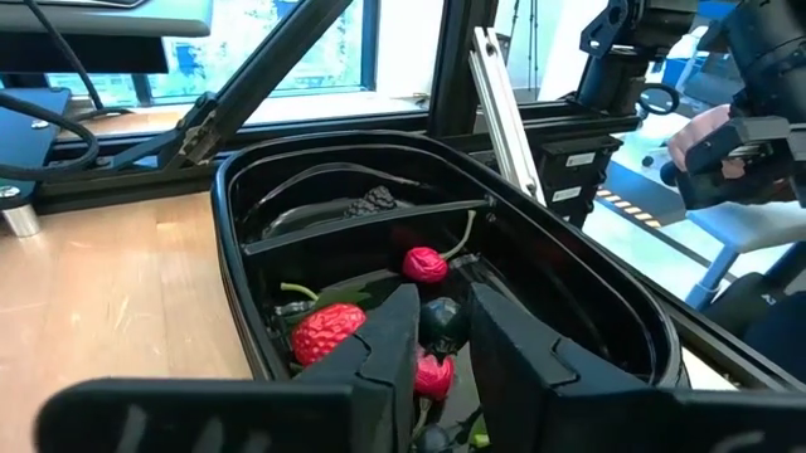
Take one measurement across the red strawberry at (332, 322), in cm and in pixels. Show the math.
Real size: about 3.0 cm
Endpoints: (294, 354), (354, 304)
Size in the image = sqrt((354 - 294)^2 + (354 - 304)^2) = 78 px
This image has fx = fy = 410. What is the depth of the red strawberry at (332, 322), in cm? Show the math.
Depth = focal length * real size / size in the image = 410 * 3.0 / 78 = 15.8 cm
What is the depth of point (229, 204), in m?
0.19
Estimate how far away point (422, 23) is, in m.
2.87
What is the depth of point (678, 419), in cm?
3.5
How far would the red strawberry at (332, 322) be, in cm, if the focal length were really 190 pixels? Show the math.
Depth = focal length * real size / size in the image = 190 * 3.0 / 78 = 7.3 cm
